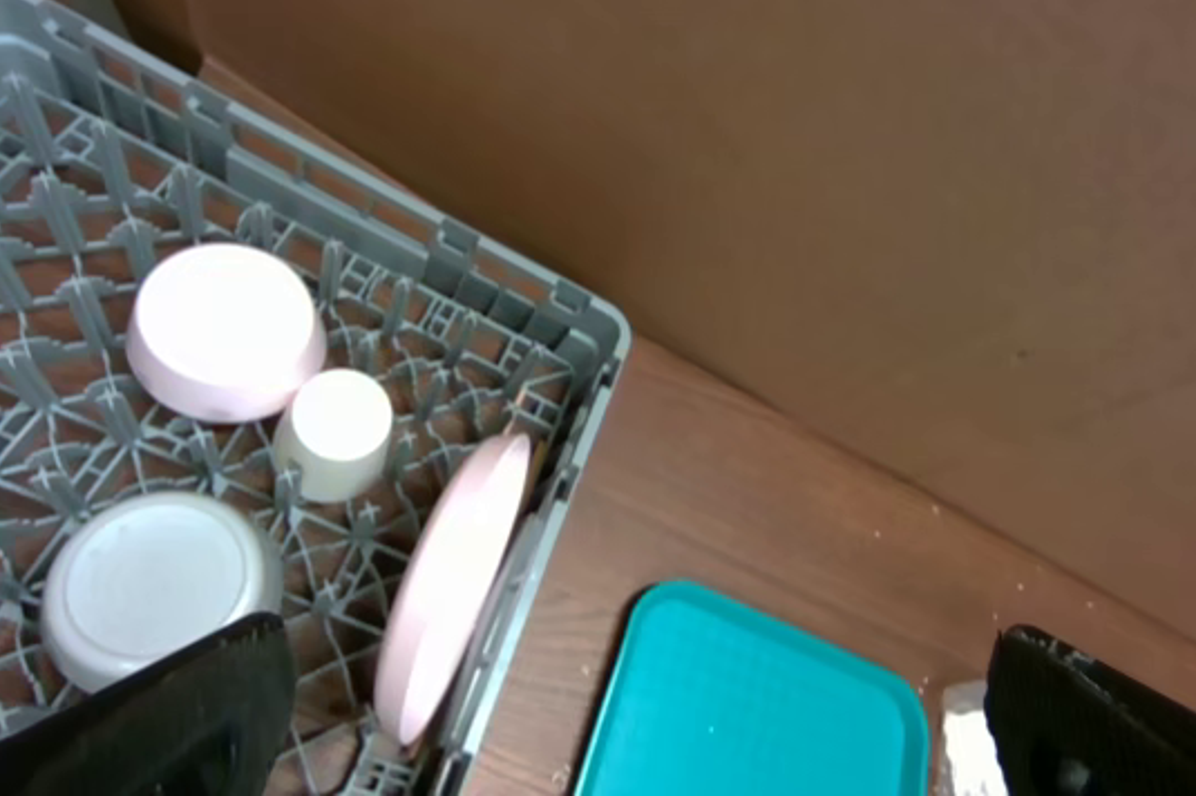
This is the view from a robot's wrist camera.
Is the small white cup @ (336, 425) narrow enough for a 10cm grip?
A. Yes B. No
A
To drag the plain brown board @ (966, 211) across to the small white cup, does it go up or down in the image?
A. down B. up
A
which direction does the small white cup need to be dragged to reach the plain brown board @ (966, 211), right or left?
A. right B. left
A
